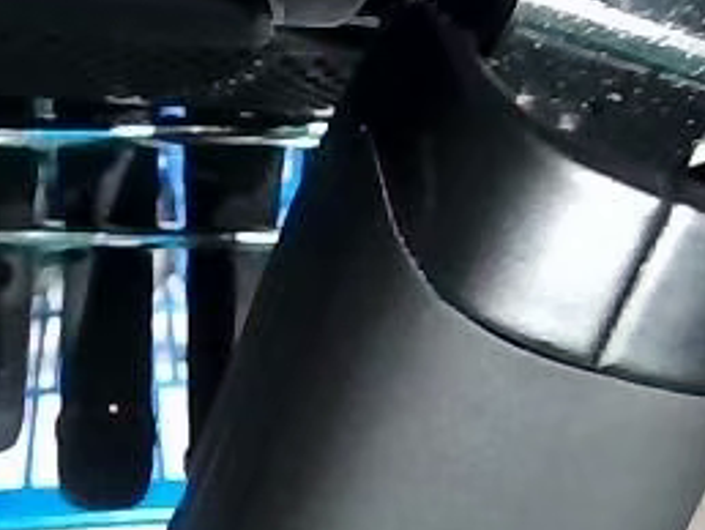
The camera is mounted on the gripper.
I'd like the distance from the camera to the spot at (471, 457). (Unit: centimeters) 6.8 centimeters
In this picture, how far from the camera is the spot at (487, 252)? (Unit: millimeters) 64 millimeters
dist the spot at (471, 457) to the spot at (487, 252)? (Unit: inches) 0.6 inches
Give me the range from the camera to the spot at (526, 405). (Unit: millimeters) 68 millimeters
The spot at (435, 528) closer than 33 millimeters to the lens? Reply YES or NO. NO
